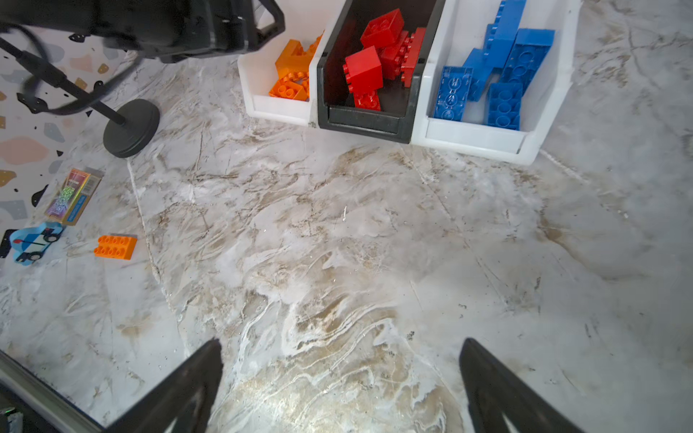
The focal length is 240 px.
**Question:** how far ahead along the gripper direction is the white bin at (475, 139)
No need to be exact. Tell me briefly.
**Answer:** Approximately 19 centimetres.

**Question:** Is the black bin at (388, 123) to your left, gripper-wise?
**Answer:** no

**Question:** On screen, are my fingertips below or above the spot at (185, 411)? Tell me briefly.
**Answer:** The fingertips appear above the spot at (185, 411) in the shot.

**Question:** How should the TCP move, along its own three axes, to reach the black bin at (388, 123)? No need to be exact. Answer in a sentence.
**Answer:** Go 6 centimetres to the right, 5 centimetres up and 23 centimetres forward.

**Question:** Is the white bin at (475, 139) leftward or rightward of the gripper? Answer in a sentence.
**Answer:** I'd say right.

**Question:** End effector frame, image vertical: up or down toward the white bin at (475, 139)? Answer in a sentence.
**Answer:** Shift up.

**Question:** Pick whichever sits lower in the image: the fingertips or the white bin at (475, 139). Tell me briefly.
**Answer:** The fingertips are lower in the image.

